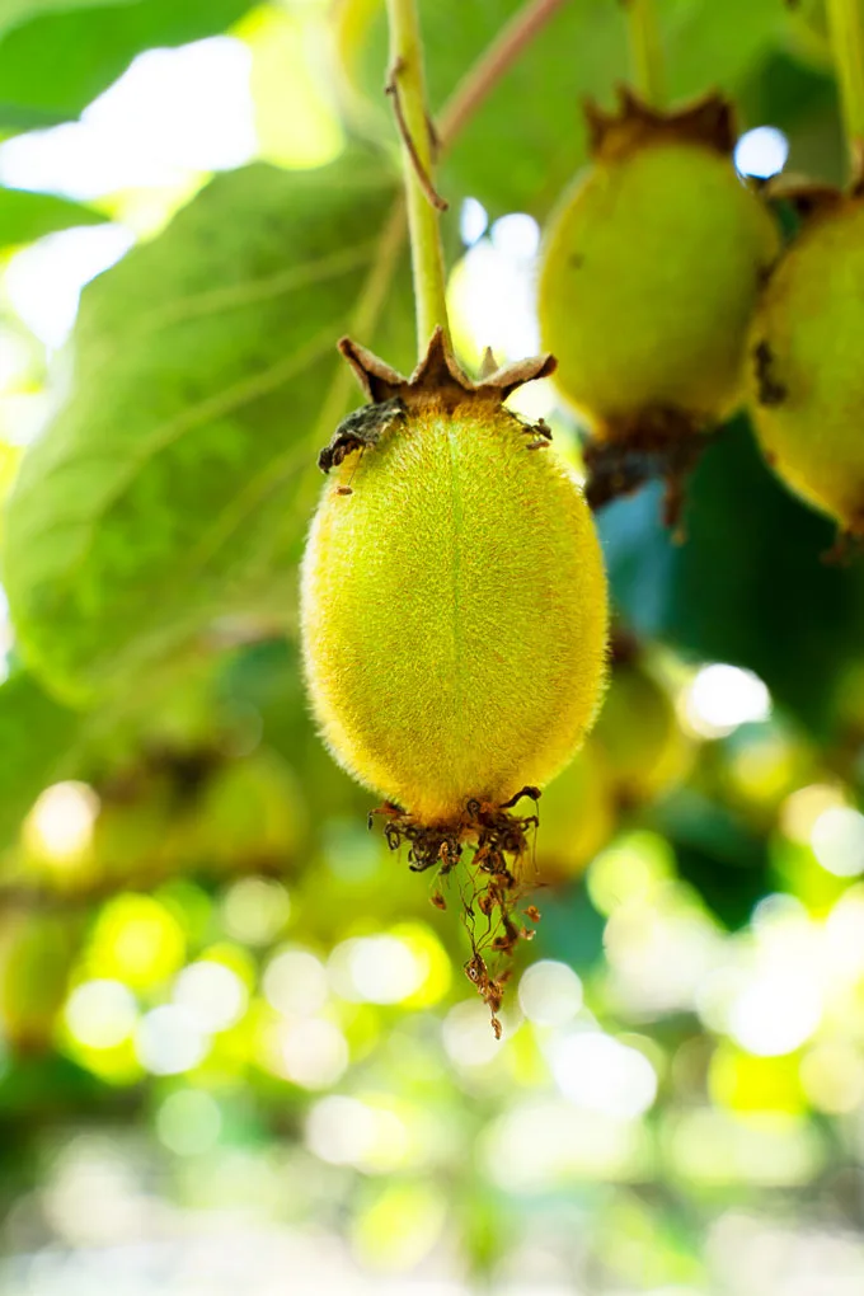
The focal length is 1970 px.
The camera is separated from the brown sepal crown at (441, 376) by 23 centimetres.
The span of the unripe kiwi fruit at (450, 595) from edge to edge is 3 centimetres.
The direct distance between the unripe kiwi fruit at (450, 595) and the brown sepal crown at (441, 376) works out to 3 centimetres.
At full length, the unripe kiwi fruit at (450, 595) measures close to 5 centimetres.
